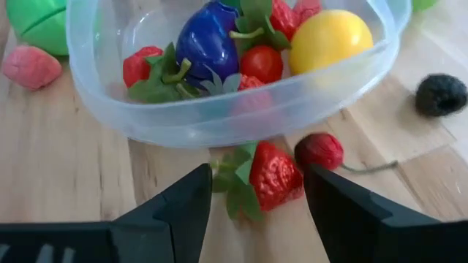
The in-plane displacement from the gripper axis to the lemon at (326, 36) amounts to 32 mm to the right and 59 mm up.
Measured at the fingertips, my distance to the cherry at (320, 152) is 31 mm.
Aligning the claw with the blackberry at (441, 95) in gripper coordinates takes 100 mm to the right and 30 mm up.
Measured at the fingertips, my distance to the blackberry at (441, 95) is 109 mm.
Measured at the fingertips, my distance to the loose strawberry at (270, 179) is 5 mm.
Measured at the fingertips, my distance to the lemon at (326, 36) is 72 mm.
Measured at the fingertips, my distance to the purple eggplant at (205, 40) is 74 mm.
